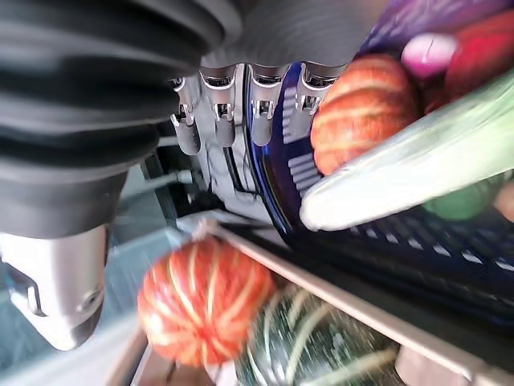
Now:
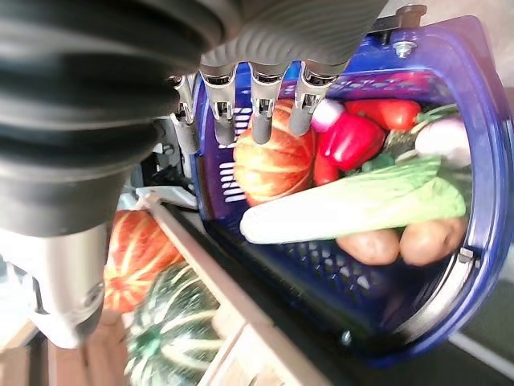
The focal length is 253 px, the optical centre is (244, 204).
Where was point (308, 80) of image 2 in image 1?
on the gripper
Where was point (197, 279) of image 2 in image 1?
[327, 312]
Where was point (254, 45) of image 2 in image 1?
moved
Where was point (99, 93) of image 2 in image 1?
on the gripper
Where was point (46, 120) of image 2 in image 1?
on the gripper
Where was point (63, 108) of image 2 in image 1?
on the gripper
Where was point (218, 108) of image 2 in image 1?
on the gripper
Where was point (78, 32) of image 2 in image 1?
on the gripper
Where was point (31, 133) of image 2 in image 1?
on the gripper
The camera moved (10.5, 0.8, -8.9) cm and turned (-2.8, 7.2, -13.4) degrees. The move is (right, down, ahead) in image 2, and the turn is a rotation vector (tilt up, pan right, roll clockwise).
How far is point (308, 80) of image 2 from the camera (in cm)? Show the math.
Same point in image 1: it moves with the camera, so can't triangulate
Depth by eye ~ 13.7 cm
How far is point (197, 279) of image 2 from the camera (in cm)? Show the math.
Same point in image 1: (327, 312)
Lens distortion: small
Without the rotation = (327, 312) rotated by (2.8, -7.2, 13.4) degrees = (268, 307)
Parallax in x = 268 - 197 = 71 px
Pixels from centre = 268 - 244 = 24 px
Depth = (focal length * move right - pixels from centre * move ahead) / parallax = (253 * 10.5 - 24 * (-8.9)) / 71 = (2656.5 - (-213.6)) / 71 = 2870.1 / 71 = 40.4 cm
